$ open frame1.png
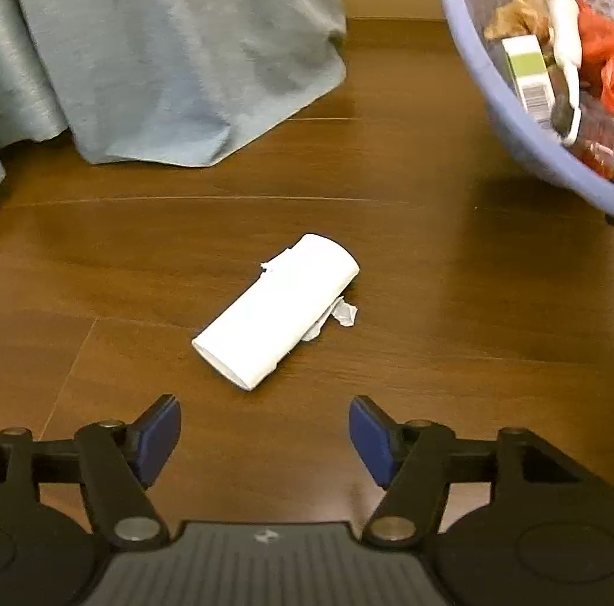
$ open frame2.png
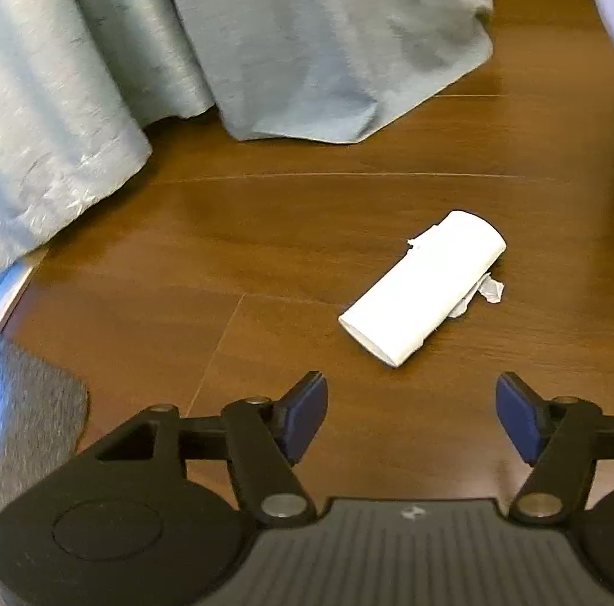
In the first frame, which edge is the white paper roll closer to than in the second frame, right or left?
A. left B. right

A

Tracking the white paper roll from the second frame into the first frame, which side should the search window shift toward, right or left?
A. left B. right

A

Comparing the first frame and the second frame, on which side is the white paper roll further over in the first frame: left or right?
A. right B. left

B

